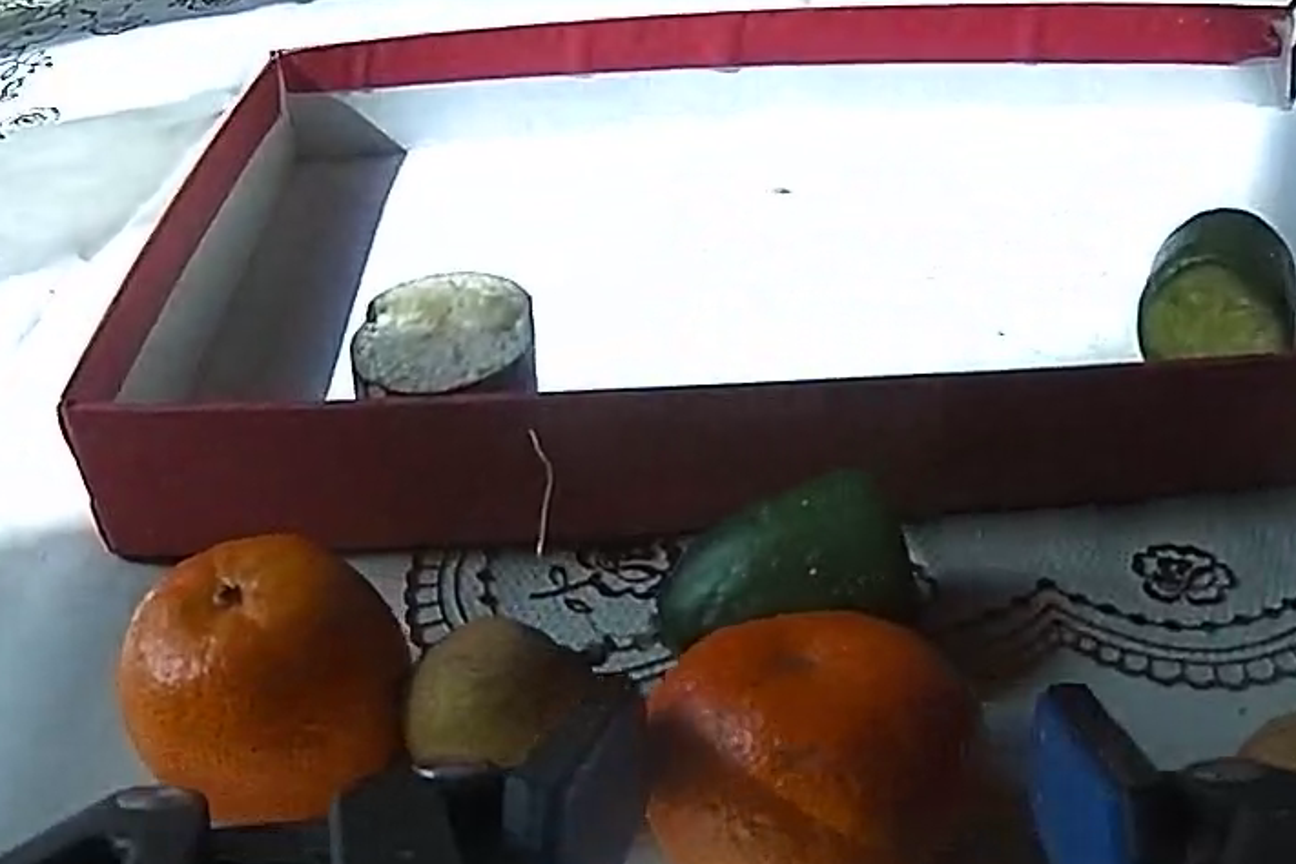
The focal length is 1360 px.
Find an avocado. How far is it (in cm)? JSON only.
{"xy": [817, 545], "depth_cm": 20.0}
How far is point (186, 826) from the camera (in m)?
0.089
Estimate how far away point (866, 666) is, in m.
0.168
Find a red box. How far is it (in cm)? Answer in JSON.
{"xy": [979, 192], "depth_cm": 36.2}
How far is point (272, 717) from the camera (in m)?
0.167
